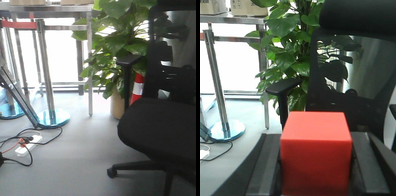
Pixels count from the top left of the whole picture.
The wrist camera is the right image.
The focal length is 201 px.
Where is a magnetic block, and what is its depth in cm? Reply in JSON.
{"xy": [315, 153], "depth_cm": 8.4}
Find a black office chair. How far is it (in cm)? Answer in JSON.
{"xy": [358, 77], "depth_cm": 103.9}
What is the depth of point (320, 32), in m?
1.067
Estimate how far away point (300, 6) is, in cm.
142.1
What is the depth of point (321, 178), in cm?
8.9
